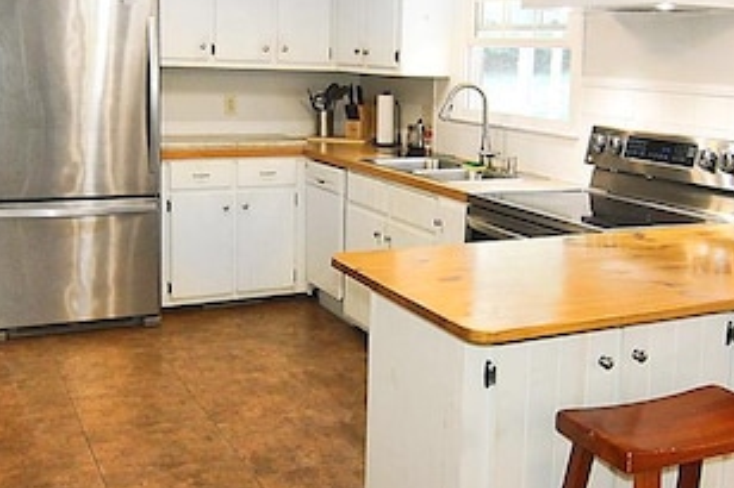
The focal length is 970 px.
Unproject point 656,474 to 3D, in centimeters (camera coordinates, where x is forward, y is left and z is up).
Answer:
(185, -55, -44)

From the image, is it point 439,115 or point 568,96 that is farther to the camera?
point 439,115

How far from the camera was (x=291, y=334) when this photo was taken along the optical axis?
4.75 m

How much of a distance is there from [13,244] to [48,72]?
2.64ft

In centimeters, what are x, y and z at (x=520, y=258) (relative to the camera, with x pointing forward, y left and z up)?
(251, -40, -4)

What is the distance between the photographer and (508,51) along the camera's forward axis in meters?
4.55

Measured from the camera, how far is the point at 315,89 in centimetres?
593

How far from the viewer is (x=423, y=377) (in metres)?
2.15

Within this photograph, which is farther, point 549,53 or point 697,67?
point 549,53

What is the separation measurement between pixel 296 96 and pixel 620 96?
8.47ft

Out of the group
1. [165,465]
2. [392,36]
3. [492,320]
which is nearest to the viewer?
[492,320]

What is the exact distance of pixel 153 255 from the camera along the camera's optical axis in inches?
187

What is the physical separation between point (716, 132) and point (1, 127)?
304 centimetres

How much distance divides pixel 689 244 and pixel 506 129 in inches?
71.8

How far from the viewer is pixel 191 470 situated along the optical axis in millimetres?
3202

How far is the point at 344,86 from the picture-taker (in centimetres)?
592

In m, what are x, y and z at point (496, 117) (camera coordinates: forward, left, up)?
(4.60, -0.62, 0.60)

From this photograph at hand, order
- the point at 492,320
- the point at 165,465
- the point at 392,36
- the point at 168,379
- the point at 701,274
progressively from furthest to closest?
the point at 392,36 → the point at 168,379 → the point at 165,465 → the point at 701,274 → the point at 492,320

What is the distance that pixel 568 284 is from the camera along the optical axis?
2.26 metres

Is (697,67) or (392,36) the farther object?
(392,36)

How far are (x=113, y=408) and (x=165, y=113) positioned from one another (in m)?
2.29

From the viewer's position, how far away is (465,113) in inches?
194

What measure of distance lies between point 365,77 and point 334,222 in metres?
1.30
